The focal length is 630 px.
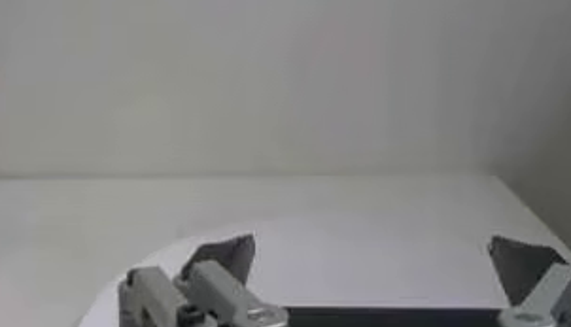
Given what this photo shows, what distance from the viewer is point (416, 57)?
27.22 inches

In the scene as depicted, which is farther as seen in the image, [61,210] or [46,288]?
[61,210]

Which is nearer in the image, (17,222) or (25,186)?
(17,222)

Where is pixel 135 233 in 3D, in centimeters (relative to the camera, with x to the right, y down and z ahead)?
(-13.6, 6.3, 60.0)

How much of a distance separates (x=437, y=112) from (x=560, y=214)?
214 mm

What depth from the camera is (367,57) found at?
0.69 metres

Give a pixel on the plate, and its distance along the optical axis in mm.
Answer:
(358, 248), 565 mm

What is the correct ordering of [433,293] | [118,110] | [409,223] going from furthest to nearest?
[118,110] → [409,223] → [433,293]

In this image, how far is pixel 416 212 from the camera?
2.087ft

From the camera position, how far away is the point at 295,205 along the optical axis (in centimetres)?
65.4

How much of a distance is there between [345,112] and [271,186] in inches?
4.61

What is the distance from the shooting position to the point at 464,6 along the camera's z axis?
67.4 cm

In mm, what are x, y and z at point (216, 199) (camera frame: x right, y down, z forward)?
(-70, 36, 668)

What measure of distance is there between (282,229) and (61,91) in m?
0.29

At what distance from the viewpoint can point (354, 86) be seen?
700 mm

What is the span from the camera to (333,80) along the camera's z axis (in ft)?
2.29

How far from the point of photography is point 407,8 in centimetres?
67.3

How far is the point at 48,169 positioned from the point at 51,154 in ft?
0.06
